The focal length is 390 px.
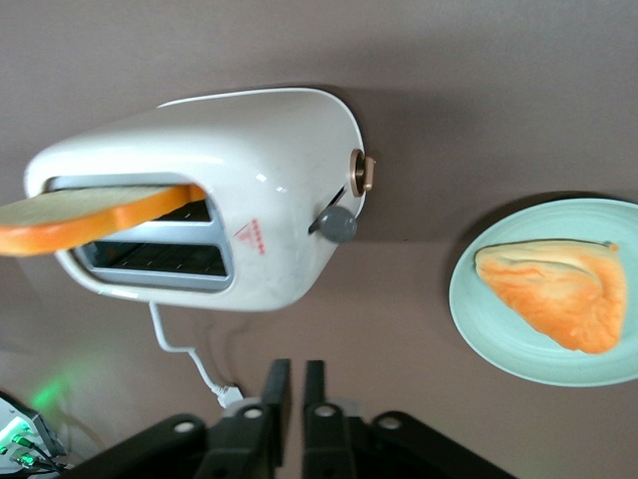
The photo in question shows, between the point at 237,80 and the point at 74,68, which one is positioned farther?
the point at 74,68

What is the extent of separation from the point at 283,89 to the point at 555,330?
31.6cm

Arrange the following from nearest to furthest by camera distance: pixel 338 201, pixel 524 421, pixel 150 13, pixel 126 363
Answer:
pixel 338 201 → pixel 150 13 → pixel 524 421 → pixel 126 363

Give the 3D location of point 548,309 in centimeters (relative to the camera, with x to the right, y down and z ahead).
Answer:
(19.1, 5.8, 31.7)

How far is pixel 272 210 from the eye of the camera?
22.1cm

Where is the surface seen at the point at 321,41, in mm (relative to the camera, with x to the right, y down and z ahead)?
(2, -164, 321)

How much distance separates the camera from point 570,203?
30.6cm

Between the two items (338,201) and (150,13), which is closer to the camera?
(338,201)

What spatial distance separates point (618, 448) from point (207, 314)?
0.512 m

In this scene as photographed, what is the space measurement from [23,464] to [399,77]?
3.792 feet

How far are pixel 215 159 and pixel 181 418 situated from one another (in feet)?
0.482

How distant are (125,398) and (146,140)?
662mm

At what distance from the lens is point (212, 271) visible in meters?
0.274

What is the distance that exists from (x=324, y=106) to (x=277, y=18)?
0.092m

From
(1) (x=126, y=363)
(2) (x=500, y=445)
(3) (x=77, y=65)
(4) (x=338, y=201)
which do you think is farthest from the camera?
(1) (x=126, y=363)

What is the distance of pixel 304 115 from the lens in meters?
0.273

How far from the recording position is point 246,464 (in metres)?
0.084

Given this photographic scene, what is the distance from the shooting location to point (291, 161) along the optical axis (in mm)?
228

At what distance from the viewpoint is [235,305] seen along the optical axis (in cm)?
27.0

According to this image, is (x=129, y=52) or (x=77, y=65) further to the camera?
(x=77, y=65)

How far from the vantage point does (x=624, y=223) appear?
0.997 feet

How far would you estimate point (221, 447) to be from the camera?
0.295 feet

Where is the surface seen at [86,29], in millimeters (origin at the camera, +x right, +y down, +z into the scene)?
(-231, -209, 386)
